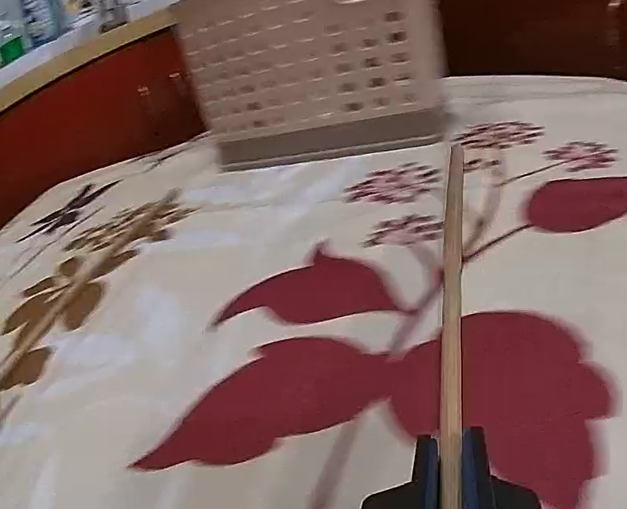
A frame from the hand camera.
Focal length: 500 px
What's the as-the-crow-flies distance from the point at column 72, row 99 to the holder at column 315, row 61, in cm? 66.9
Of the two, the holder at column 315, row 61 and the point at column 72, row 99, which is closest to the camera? holder at column 315, row 61
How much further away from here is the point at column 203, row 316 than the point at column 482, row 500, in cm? 14.3
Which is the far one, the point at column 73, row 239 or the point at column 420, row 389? point at column 73, row 239
